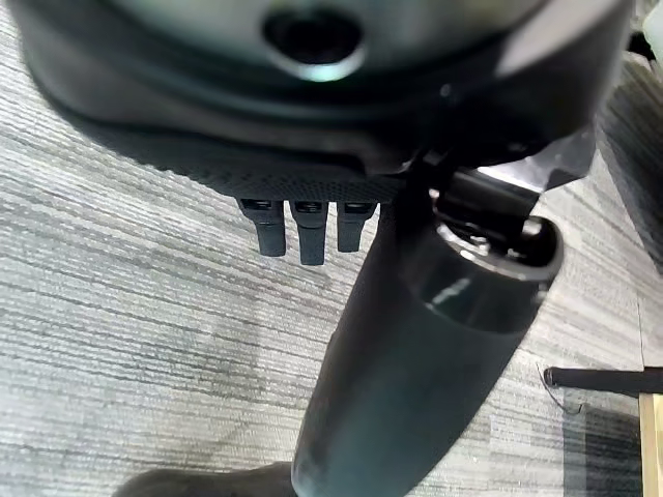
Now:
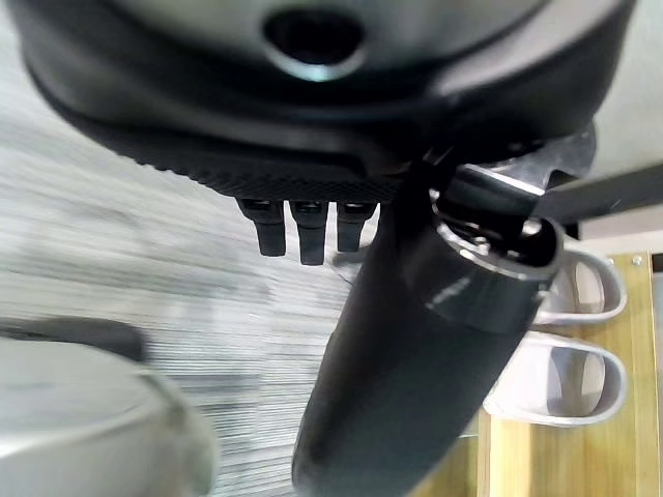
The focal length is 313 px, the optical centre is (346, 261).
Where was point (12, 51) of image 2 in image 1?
hidden
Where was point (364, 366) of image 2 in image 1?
on the gripper
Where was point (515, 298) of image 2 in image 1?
on the gripper
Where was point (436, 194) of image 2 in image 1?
on the gripper
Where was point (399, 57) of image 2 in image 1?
on the gripper
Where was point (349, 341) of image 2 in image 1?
on the gripper
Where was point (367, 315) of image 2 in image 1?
on the gripper
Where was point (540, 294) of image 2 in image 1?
on the gripper
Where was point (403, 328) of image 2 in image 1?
on the gripper
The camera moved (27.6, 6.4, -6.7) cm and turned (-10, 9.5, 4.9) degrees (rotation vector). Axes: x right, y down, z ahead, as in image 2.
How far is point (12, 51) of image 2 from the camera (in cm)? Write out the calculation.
In image 1: hidden, so can't triangulate
Depth by eye ≈ 35.2 cm
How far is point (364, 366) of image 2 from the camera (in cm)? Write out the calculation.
In image 1: it moves with the camera, so can't triangulate
Depth by eye ≈ 6.2 cm
